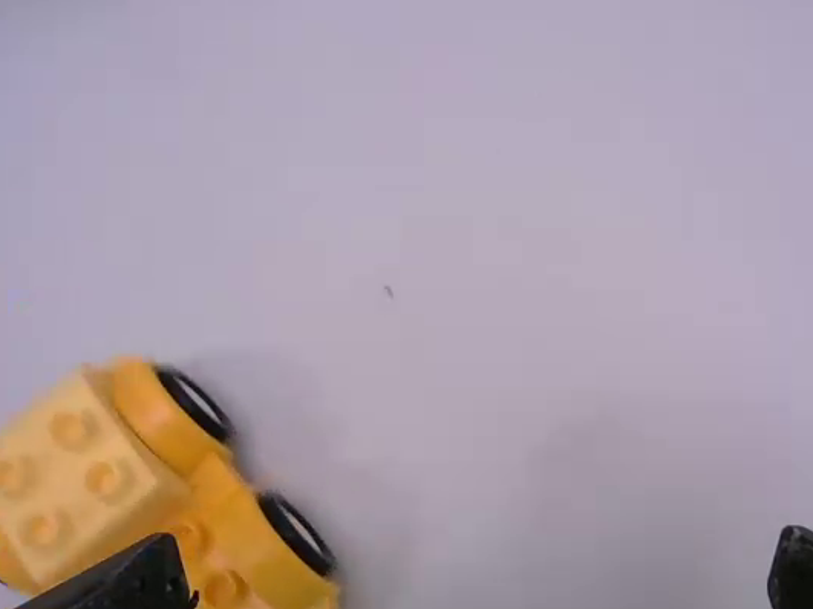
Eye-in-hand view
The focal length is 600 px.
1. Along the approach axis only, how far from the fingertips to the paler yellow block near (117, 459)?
Roughly 4.1 cm ahead of the tips.
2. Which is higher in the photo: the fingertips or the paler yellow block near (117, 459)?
In the photo, the paler yellow block near (117, 459) appears higher than the fingertips.
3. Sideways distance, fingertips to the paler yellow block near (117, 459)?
Looks like 8.3 cm to the left.
